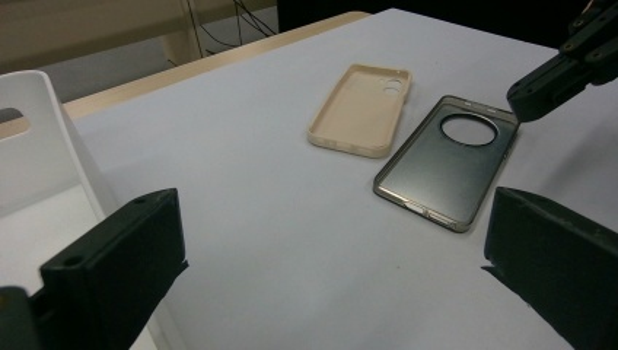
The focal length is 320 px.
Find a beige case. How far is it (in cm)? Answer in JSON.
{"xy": [354, 121], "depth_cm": 33.7}
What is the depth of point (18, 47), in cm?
123.8
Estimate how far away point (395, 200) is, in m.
0.254
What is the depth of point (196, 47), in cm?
164.4
